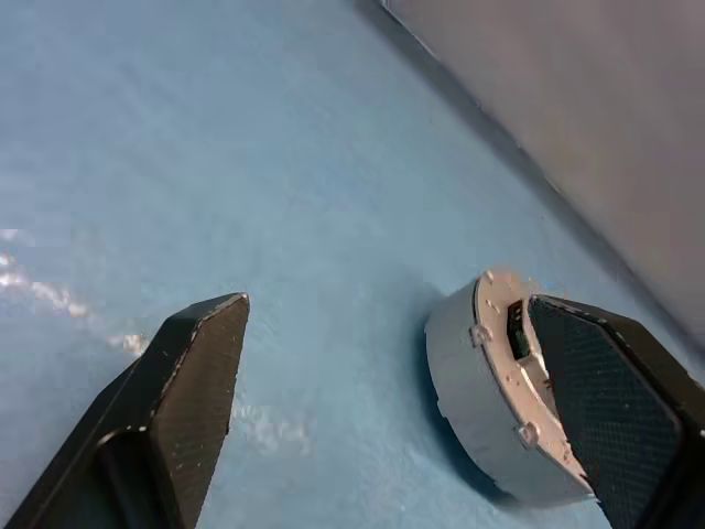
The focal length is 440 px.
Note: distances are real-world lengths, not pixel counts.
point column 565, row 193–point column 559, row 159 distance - 45 millimeters
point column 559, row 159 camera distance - 531 millimeters
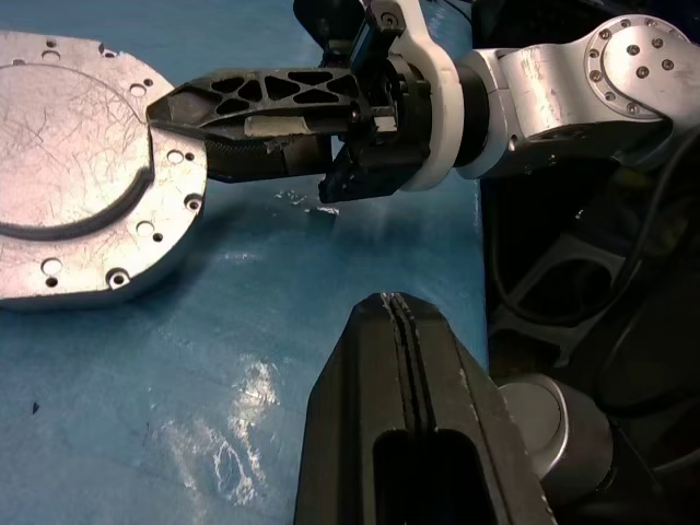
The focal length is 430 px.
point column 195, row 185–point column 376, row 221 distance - 113 millimeters
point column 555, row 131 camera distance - 176 millimeters
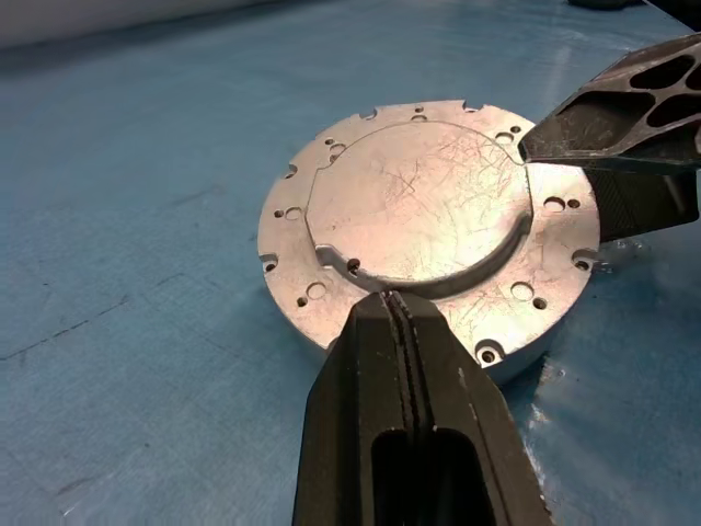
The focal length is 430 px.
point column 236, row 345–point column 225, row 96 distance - 237 millimeters
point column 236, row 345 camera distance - 138 millimeters
